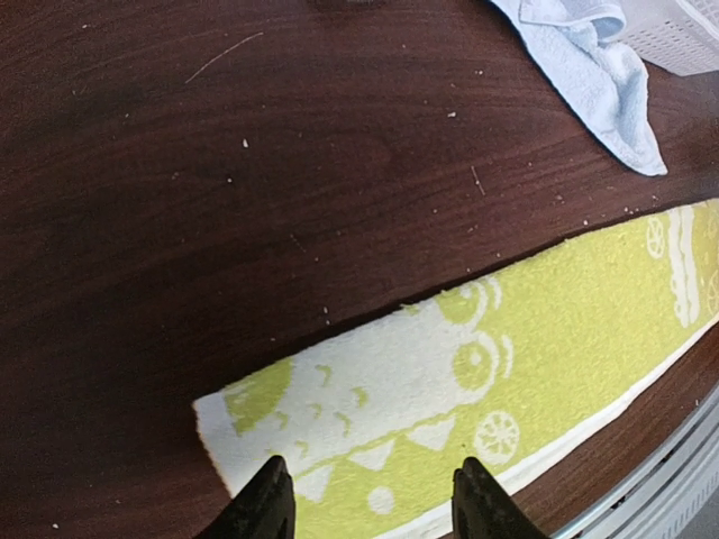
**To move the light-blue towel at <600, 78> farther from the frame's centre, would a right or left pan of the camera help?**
left

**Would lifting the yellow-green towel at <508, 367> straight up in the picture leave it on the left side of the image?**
no

